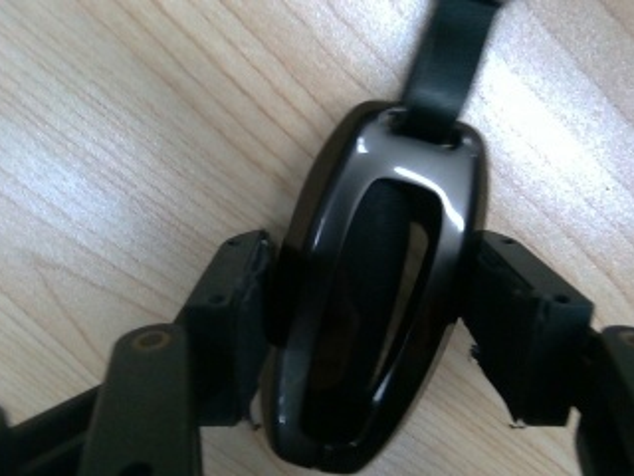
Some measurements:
What is the distance between the spot at (x=454, y=296) and the spot at (x=306, y=104), measured point to point?
(A) 53.4 centimetres
(B) 5.3 centimetres
(C) 11.4 centimetres
(D) 24.7 centimetres
(B)
Please identify which of the spot at (x=444, y=365) and the spot at (x=260, y=268) is nearest the camera.
(A) the spot at (x=260, y=268)
(B) the spot at (x=444, y=365)
(A)
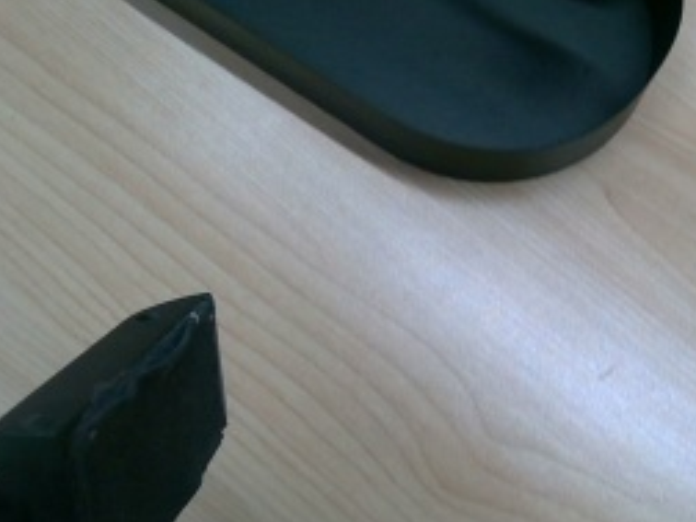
What is the distance between the spot at (x=658, y=517) and the spot at (x=330, y=277), measured point to point?
(A) 15.2 centimetres
(B) 7.1 centimetres
(A)
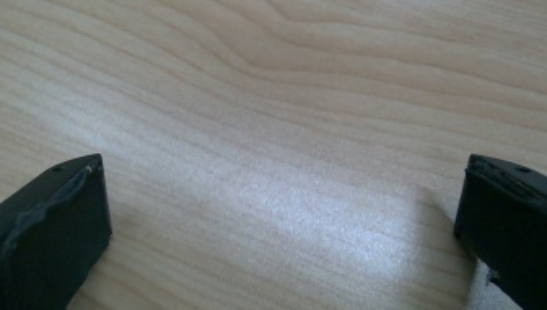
What is the distance between the spot at (x=160, y=206) and the spot at (x=300, y=287), measured point to point?
(A) 2.9 centimetres
(B) 1.9 centimetres
(C) 4.4 centimetres
(C)
